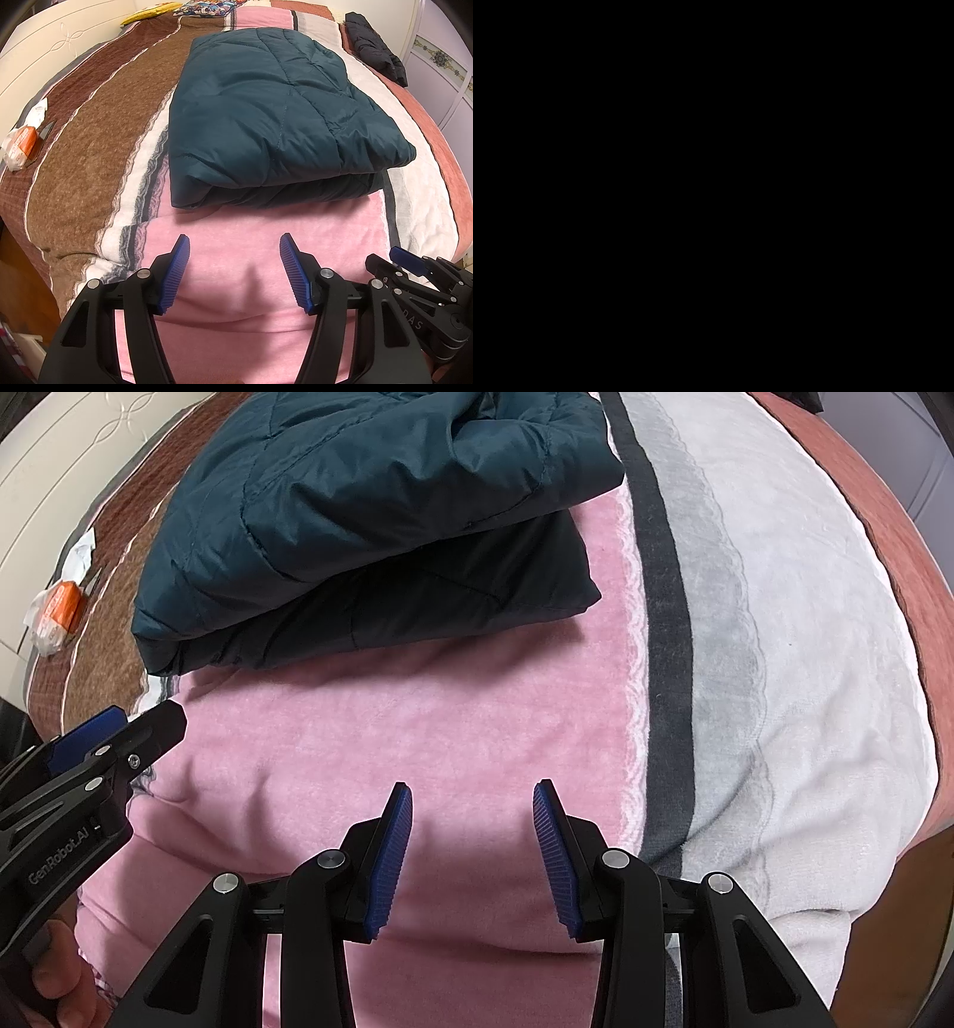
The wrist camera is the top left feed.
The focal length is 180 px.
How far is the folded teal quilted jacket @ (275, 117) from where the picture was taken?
The folded teal quilted jacket @ (275, 117) sits about 13 cm away.

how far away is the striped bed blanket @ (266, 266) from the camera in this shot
It's roughly 19 cm from the lens.

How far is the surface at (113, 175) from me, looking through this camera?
The camera is 23 cm from the surface at (113, 175).

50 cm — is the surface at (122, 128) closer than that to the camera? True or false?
true

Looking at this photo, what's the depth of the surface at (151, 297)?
It's roughly 6 cm from the lens.

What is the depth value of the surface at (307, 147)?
Roughly 13 cm from the viewpoint.

